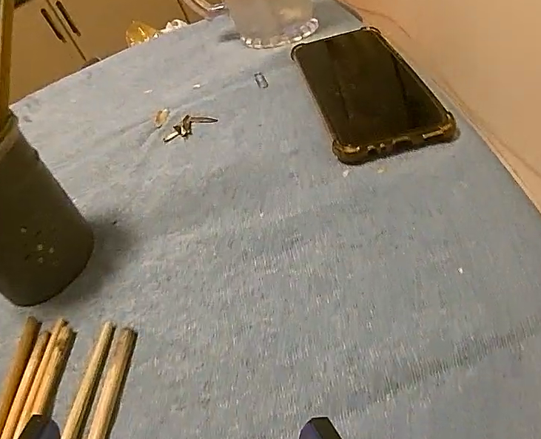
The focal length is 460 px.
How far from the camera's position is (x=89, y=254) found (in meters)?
0.262

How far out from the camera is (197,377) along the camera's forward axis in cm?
18.9

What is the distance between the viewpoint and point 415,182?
241 mm

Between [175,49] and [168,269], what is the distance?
0.306 m

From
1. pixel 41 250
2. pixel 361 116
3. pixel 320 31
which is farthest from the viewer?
pixel 320 31

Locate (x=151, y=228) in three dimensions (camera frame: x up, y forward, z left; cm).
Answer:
(-0.5, 26.6, 7.1)

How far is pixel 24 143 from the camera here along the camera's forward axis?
0.716 feet

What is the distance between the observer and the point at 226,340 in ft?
0.654

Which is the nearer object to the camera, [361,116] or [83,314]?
[83,314]

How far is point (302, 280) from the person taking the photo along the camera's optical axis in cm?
21.4

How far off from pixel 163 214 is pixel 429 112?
0.177 metres

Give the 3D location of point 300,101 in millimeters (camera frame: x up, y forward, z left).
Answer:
(85, 323, -23)

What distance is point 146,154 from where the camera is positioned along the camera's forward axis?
32.4cm

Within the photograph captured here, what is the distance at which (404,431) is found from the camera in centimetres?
15.2

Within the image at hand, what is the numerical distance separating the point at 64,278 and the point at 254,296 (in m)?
0.117

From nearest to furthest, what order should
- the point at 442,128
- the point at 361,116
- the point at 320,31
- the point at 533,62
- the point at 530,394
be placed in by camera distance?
1. the point at 530,394
2. the point at 442,128
3. the point at 361,116
4. the point at 533,62
5. the point at 320,31

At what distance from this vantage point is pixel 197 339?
203 millimetres

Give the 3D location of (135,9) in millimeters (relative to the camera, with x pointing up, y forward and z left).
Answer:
(683, 1292, 384)

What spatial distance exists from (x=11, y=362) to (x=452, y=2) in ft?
1.670

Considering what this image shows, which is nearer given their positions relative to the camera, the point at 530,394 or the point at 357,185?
the point at 530,394

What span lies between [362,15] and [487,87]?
39.6 centimetres

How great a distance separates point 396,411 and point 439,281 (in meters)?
0.064

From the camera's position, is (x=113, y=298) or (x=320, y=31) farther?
(x=320, y=31)
